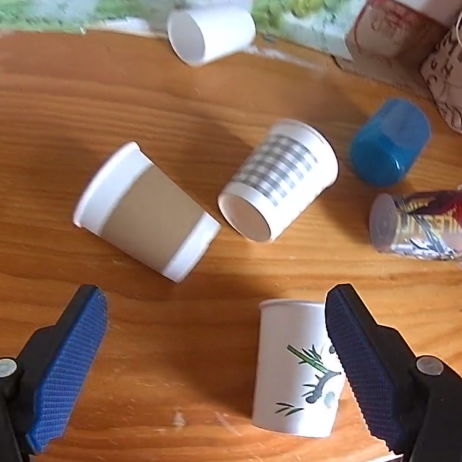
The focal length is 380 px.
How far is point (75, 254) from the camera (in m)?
0.270
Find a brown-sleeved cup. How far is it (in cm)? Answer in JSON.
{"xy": [146, 212], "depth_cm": 23.8}
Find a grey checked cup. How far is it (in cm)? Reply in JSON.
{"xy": [276, 182], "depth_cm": 27.8}
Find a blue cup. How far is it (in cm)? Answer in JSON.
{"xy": [389, 149], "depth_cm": 34.5}
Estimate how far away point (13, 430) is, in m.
0.057
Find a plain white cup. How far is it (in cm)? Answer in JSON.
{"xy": [207, 33], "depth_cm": 37.5}
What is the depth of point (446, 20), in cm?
48.5
